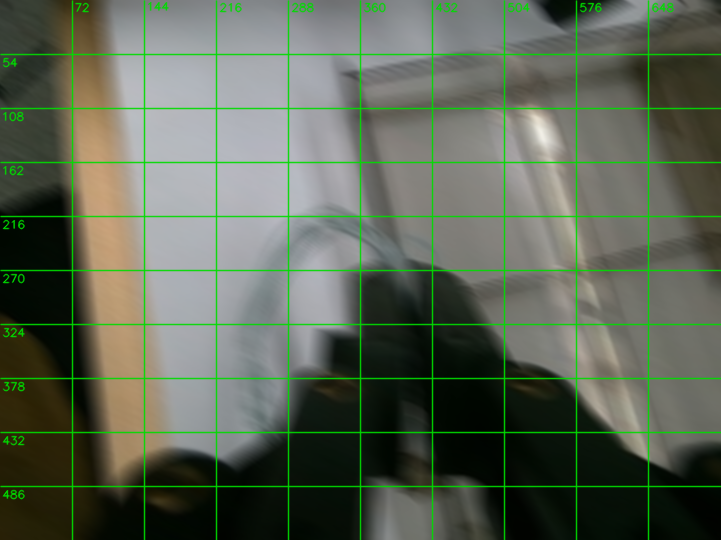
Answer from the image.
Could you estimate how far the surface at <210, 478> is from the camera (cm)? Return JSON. {"result_cm": 5.4}
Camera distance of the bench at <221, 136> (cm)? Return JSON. {"result_cm": 17.4}
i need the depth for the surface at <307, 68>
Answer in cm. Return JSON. {"result_cm": 18.3}
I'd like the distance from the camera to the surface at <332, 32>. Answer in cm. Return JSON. {"result_cm": 18.7}
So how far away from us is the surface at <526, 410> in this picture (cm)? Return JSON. {"result_cm": 6.1}
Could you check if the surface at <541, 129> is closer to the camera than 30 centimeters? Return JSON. {"result": true}
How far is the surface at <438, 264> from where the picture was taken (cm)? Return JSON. {"result_cm": 17.1}
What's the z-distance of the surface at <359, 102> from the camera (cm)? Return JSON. {"result_cm": 18.1}
